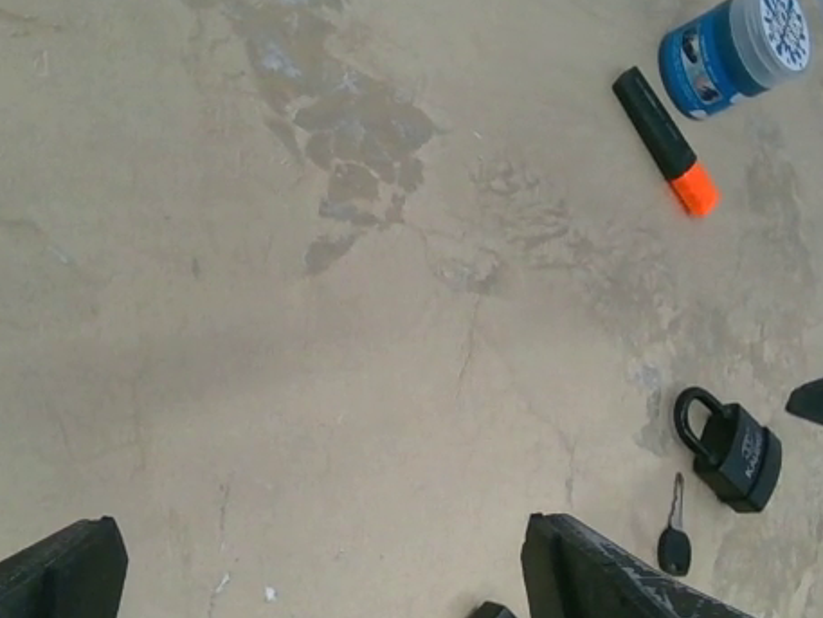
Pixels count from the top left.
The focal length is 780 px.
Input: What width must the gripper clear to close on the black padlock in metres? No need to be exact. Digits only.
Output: 0.05
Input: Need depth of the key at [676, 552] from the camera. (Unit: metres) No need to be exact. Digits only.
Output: 0.46
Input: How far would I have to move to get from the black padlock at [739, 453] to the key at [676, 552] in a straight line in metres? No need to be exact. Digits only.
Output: 0.08
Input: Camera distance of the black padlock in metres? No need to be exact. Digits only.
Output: 0.48
